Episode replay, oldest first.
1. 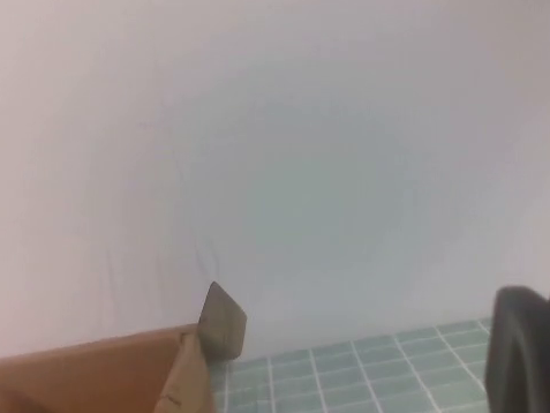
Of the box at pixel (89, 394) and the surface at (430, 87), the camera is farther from the surface at (430, 87).
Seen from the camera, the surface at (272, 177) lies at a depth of 744 mm.
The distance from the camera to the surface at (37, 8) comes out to 678 mm.
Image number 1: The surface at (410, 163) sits 743 mm from the camera.
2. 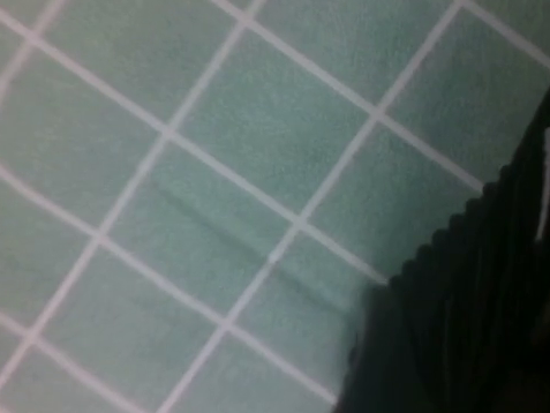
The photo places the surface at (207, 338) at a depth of 232 mm.
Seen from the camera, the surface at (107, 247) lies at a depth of 229 mm.
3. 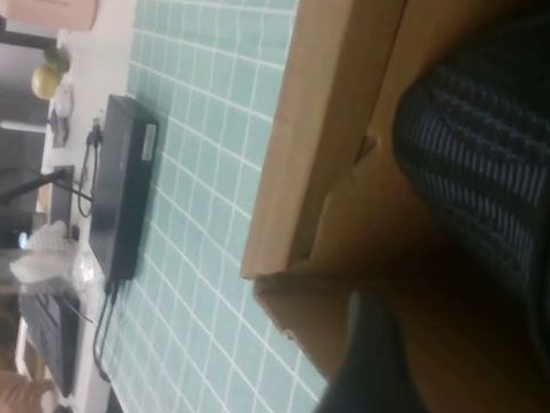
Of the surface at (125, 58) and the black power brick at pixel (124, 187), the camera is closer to the black power brick at pixel (124, 187).
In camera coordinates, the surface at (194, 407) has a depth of 688 mm.
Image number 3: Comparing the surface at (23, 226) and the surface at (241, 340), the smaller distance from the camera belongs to the surface at (241, 340).
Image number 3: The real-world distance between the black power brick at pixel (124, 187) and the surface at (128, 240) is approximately 69 mm.
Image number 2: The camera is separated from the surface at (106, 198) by 227 mm.
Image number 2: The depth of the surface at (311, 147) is 221 mm.
